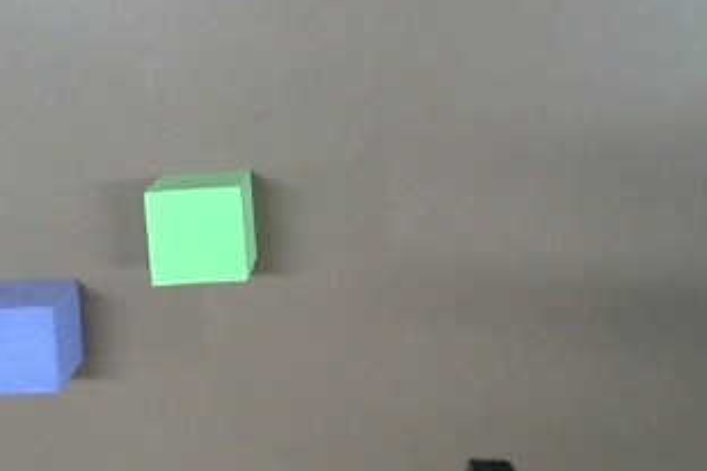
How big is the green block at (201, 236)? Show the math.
Actual size: about 6.7 cm
Opposite edges: (197, 174), (204, 281)
Size in pixels = sqrt((204 - 197)^2 + (281 - 174)^2) = 107 px
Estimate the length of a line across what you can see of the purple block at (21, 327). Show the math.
Actual size: about 7.4 cm
Opposite edges: (18, 283), (26, 392)
Size in pixels = sqrt((26 - 18)^2 + (392 - 283)^2) = 109 px
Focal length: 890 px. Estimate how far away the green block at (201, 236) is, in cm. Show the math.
Depth = focal length * actual size / size in pixels = 890 * 6.7 / 107 = 55.7 cm
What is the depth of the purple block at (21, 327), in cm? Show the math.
Depth = focal length * actual size / size in pixels = 890 * 7.4 / 109 = 60.4 cm
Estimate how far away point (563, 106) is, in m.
0.577
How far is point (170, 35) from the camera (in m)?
0.588
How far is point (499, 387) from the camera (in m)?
0.612
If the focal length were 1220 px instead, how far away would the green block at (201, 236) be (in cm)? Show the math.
Depth = focal length * actual size / size in pixels = 1220 * 6.7 / 107 = 76.4 cm
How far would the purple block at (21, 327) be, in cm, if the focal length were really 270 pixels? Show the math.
Depth = focal length * actual size / size in pixels = 270 * 7.4 / 109 = 18.3 cm
